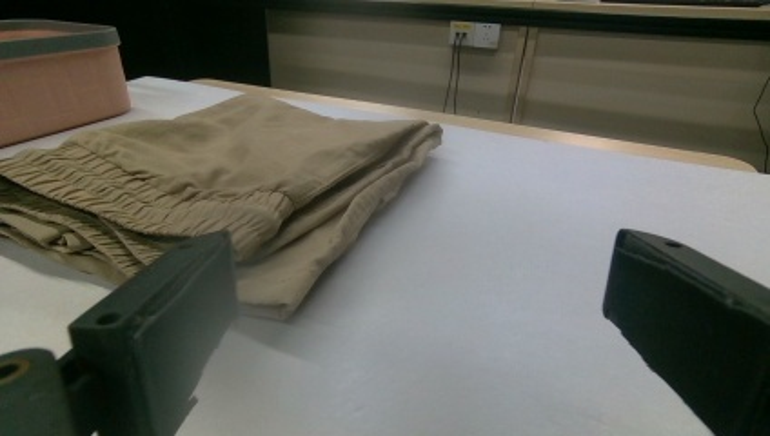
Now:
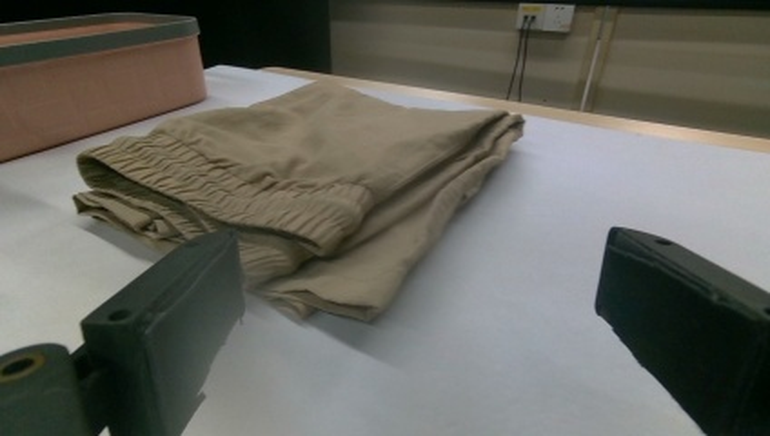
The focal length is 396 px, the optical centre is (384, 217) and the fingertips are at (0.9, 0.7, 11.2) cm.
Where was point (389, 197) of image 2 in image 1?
[309, 203]
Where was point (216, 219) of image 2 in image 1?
[131, 230]
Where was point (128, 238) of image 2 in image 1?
[34, 255]
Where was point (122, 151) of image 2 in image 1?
[27, 164]
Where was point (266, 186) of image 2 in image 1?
[186, 196]
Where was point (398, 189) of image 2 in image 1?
[318, 196]
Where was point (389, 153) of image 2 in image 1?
[309, 161]
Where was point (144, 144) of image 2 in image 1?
[52, 157]
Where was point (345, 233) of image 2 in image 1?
[264, 238]
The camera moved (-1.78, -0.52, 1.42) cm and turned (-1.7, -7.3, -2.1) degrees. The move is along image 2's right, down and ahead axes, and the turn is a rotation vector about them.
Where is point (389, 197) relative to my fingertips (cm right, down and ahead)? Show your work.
Same point in image 1: (309, 203)
Lens distortion: small
With the camera's turn undone = (309, 203) rotated by (1.7, 7.3, 2.1) degrees = (361, 190)
Shift in x = 361 - 389 = -28 px
Pixels from centre = 361 - 384 = -23 px
Depth = (focal length * move right - pixels from centre * move ahead) / shift = (396 * (-1.78) - (-23) * 1.42) / (-28) = (-704.88 - (-32.66)) / (-28) = -672.22 / (-28) = 24.0 cm
Right of the camera = (x - centre x) * depth / focal length = (389 - 384) * 24.0 / 396 = 0.3 cm
Down from the camera = (y - centre y) * depth / focal length = (197 - 217) * 24.0 / 396 = -1.2 cm
From the fingertips = (right, down, depth) - fingertips = (0.3, -1.2, 24.0) - (0.9, 0.7, 11.2) = (-0.6, -1.9, 12.8) cm
Would the fingertips close on that exact spot? no
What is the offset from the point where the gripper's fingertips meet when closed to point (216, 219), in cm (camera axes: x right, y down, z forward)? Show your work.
Same point in image 1: (131, 230)
Lens distortion: small, but the point shifts too little to triangulate reliably
Depth: about 21.2 cm
Right of the camera = (x - centre x) * depth / focal length = (216 - 384) * 21.2 / 396 = -9.0 cm
Down from the camera = (y - centre y) * depth / focal length = (219 - 217) * 21.2 / 396 = 0.1 cm
From the fingertips = (right, down, depth) - fingertips = (-9.0, 0.1, 21.2) - (0.9, 0.7, 11.2) = (-9.9, -0.6, 10.0) cm
Would the fingertips close on that exact spot? no
